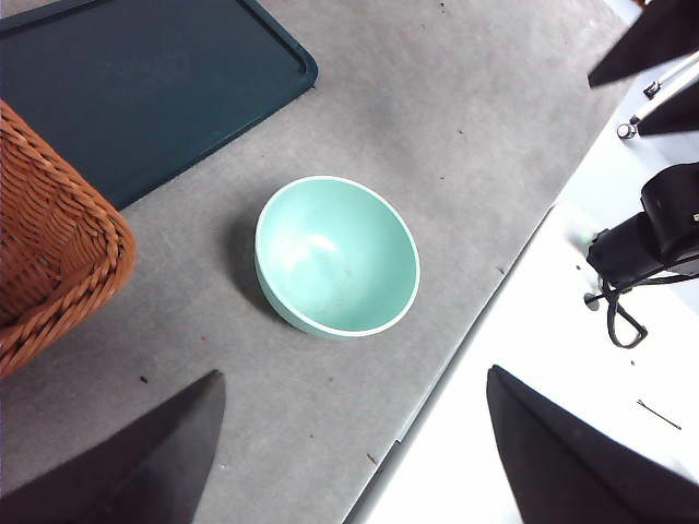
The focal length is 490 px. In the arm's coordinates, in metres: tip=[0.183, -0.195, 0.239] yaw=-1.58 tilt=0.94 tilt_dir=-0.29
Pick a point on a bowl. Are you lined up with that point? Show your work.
Bowl: pixel (335, 251)
Where the gripper would land if it went straight down: (232, 485)
Gap right in the image ≈ 0.057 m
Gap up in the image ≈ 0.172 m
Image right, in the arm's axes = (cos(yaw), sin(yaw)) = (cos(-1.58), sin(-1.58)) = (-0.009, -1.000)
Image up, in the arm's axes = (-sin(yaw), cos(yaw)) = (1.000, -0.009)
Move = gap right * image right + gap up * image up = 0.057 * (-0.009, -1.000) + 0.172 * (1.000, -0.009) = (0.171, -0.059) m
Target = tip + move = (0.183, -0.195) + (0.171, -0.059) = (0.354, -0.254) m
Distance to move = sqrt(0.171^2 + (-0.059)^2) = 0.181 m
Lined up (within 0.02 m)? 0.181 >= 0.02, so no
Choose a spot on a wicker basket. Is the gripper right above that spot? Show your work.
Wicker basket: pixel (67, 242)
Where the gripper would land if it went straight down: (232, 485)
Gap right in the image ≈ -0.116 m
Gap up in the image ≈ 0.120 m
Image right, in the arm's axes = (cos(yaw), sin(yaw)) = (cos(-1.58), sin(-1.58)) = (-0.009, -1.000)
Image up, in the arm's axes = (-sin(yaw), cos(yaw)) = (1.000, -0.009)
Move = gap right * image right + gap up * image up = -0.116 * (-0.009, -1.000) + 0.120 * (1.000, -0.009) = (0.121, 0.115) m
Target = tip + move = (0.183, -0.195) + (0.121, 0.115) = (0.304, -0.080) m
Distance to move = sqrt(0.121^2 + 0.115^2) = 0.167 m
Lined up (within 0.02 m)? 0.167 >= 0.02, so no
